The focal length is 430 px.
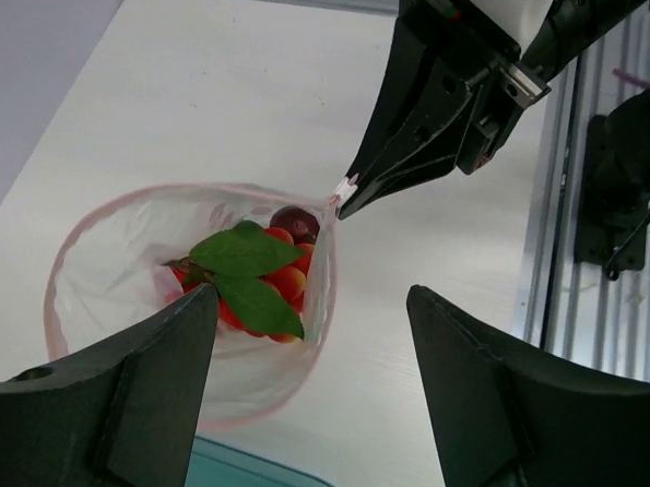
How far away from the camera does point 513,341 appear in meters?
0.097

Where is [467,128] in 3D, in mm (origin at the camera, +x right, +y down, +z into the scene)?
(75, -61, 225)

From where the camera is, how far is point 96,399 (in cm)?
6.7

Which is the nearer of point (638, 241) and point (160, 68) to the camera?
point (638, 241)

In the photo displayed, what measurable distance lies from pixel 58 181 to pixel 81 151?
2.19 inches

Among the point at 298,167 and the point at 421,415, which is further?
the point at 298,167

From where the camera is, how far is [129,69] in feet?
2.200

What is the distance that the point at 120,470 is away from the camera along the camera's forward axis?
0.076 metres

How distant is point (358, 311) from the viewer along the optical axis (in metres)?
0.492

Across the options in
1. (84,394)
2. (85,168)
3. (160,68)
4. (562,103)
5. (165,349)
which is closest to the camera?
(84,394)

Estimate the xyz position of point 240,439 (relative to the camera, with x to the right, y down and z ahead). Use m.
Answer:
(-0.091, 0.211, 0.455)

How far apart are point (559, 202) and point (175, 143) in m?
0.519

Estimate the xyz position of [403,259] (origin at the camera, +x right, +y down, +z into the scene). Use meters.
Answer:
(0.094, 0.019, 0.509)

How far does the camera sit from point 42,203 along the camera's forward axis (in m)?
0.596

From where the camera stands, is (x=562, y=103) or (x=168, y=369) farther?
(x=562, y=103)

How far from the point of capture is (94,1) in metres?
0.675

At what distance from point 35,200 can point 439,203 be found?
0.561m

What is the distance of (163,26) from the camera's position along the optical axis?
27.44 inches

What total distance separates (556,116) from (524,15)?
0.451 m

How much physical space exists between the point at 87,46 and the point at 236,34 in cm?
24.6

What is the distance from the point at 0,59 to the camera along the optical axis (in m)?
0.556

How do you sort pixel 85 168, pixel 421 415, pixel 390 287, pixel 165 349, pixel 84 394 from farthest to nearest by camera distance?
pixel 85 168, pixel 390 287, pixel 421 415, pixel 165 349, pixel 84 394

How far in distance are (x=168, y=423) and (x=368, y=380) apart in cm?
38.9
